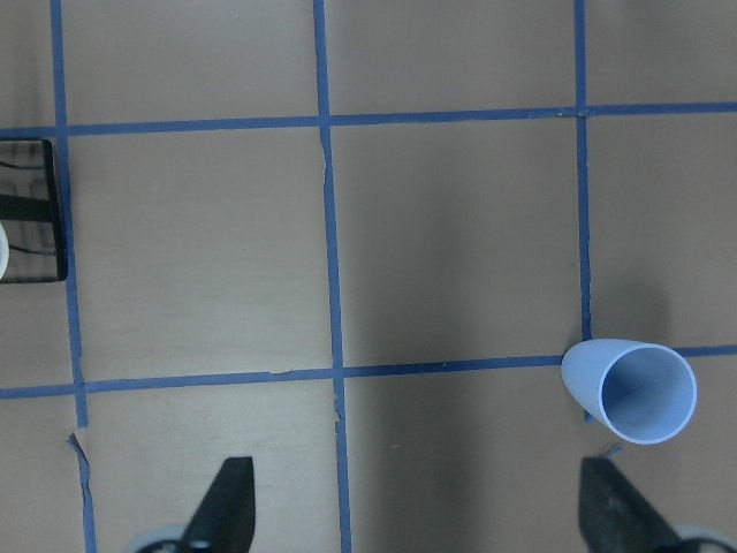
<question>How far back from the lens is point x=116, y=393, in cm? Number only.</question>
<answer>50.1</answer>
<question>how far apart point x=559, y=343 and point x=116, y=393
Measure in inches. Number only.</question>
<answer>16.7</answer>
